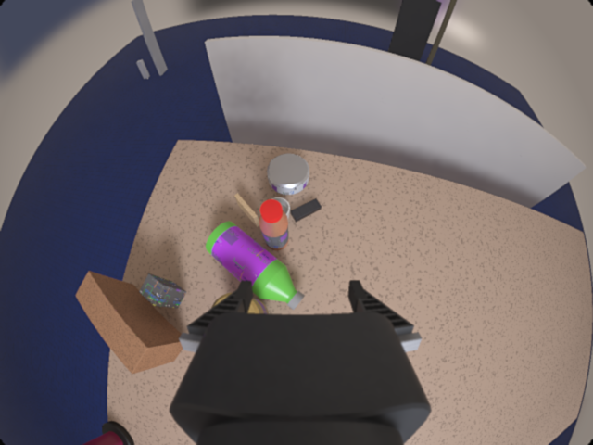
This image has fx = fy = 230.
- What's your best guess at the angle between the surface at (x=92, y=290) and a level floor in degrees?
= 0
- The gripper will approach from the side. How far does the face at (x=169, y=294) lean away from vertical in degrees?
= 0
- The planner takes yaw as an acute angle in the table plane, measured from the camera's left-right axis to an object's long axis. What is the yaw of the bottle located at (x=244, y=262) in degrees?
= 38
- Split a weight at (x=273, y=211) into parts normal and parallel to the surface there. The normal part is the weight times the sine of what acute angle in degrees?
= 89
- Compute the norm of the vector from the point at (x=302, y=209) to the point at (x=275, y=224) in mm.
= 124
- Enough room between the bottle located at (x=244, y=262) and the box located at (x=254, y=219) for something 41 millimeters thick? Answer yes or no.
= No
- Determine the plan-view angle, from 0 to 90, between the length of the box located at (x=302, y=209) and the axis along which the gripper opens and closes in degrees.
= 30
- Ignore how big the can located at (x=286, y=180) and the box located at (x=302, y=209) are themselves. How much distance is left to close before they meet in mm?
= 32
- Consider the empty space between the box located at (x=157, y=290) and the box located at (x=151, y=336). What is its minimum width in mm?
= 31
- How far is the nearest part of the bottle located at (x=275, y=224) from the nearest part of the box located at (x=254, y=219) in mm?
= 22
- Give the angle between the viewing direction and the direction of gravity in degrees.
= 22
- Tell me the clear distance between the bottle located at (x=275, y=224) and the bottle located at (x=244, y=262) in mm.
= 12
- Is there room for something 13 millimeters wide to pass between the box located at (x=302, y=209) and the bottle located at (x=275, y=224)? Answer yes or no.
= Yes
